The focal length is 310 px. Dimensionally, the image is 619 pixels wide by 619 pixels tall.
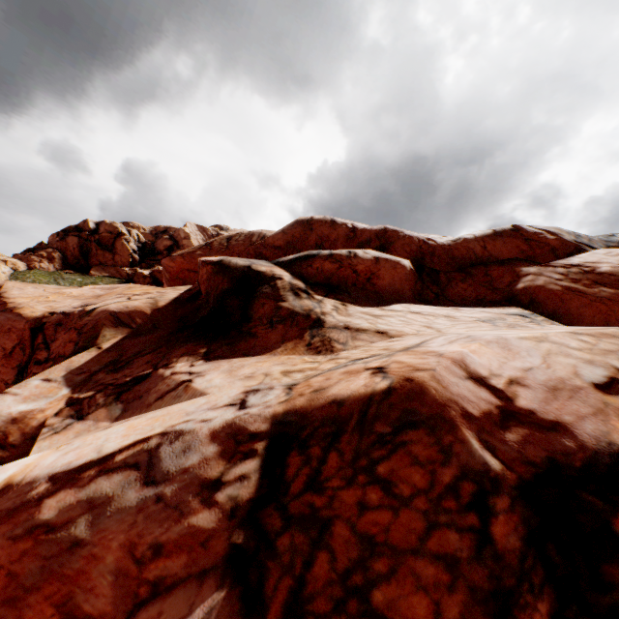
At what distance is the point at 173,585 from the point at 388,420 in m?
3.62

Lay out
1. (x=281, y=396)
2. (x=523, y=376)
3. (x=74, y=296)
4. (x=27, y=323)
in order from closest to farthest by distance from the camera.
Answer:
1. (x=523, y=376)
2. (x=281, y=396)
3. (x=27, y=323)
4. (x=74, y=296)

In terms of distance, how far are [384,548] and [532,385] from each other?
3.35 m

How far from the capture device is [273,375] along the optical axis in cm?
830

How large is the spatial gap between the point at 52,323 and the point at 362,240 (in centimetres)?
1687

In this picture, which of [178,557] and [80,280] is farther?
[80,280]

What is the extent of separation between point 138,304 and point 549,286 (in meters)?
19.2

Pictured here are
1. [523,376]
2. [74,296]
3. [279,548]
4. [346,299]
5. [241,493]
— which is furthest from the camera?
[74,296]

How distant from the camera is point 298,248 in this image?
1980 centimetres

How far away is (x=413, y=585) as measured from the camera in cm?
326

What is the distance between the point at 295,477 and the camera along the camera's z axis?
467cm

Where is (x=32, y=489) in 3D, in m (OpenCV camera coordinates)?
(-4.19, 2.73, 4.68)

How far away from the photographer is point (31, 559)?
13.5 ft

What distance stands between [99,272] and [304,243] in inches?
2274

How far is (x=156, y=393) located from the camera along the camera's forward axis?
31.2 feet

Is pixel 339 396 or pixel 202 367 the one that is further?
pixel 202 367

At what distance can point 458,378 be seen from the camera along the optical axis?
16.1ft

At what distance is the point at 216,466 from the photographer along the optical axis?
4992 millimetres

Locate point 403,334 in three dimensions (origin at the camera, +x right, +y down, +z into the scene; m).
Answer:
(2.98, 0.78, 9.77)

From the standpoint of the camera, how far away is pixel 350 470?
4.31 meters

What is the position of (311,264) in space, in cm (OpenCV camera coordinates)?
(12, -226, 1559)

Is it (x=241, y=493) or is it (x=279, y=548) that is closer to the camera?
(x=279, y=548)

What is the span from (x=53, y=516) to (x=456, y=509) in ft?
17.6
